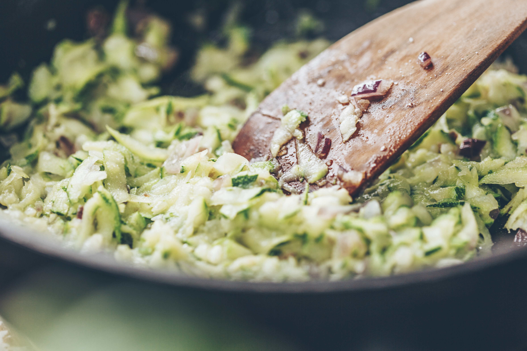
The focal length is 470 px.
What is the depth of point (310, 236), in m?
0.172
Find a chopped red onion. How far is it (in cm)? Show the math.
Location: (371, 89)
Opposite edges: (351, 93), (391, 85)
Apparent size = sqrt((391 - 351)**2 + (93 - 85)**2) = 41 px
Physical size ~ 1.8 cm
Depth = focal length * physical size / apparent size = 470 * 1.8 / 41 = 20.6 cm
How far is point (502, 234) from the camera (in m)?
0.206
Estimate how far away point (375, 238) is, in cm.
16.7
